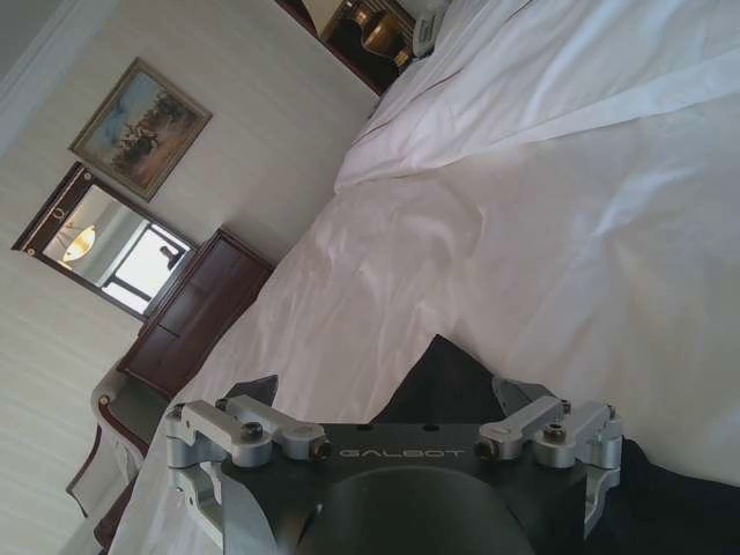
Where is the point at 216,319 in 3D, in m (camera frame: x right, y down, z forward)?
(-0.990, 0.256, 3.015)

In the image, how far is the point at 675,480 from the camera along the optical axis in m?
0.229

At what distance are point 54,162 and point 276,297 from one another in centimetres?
269.3

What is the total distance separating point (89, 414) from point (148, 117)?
2186 mm

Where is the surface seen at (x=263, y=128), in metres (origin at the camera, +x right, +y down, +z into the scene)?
(-0.752, -1.121, 3.317)

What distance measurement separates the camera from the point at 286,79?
3.303m

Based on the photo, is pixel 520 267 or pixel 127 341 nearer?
pixel 520 267

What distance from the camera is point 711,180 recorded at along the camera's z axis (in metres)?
0.318

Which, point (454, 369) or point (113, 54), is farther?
point (113, 54)

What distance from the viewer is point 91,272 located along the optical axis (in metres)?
3.152

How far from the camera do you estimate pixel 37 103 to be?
2.925 m

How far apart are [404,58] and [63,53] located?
7.513 feet

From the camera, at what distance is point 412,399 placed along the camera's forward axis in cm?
45.0

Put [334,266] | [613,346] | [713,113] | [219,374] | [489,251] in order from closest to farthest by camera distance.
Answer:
[613,346], [713,113], [489,251], [334,266], [219,374]

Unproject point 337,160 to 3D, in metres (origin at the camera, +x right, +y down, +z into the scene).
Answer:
(-0.218, -0.932, 3.479)

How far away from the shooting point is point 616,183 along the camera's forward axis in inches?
15.60

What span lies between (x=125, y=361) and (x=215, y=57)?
2169 millimetres

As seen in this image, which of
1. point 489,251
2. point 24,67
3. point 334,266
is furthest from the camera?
point 24,67

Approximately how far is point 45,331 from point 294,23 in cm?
281.1

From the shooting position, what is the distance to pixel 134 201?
3.162m

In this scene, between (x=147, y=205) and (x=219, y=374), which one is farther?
(x=147, y=205)

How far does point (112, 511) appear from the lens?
164.8 centimetres

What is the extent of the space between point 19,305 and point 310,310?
313.1 cm
